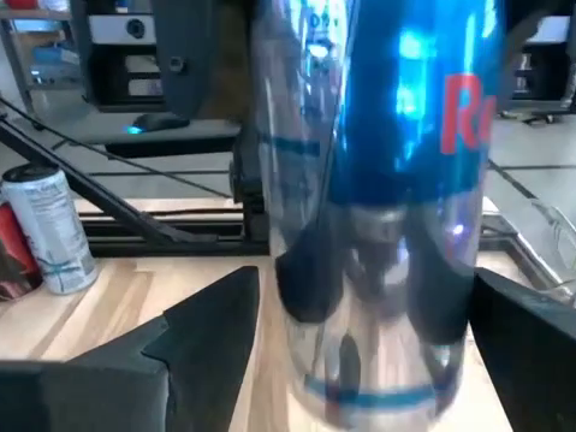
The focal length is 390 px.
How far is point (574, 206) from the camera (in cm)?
256.2
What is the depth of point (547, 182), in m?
2.903
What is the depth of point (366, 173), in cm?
7.4
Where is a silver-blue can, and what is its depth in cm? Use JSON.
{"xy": [376, 69], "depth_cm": 6.9}
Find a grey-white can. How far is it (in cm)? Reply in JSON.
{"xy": [35, 185], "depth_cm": 41.3}
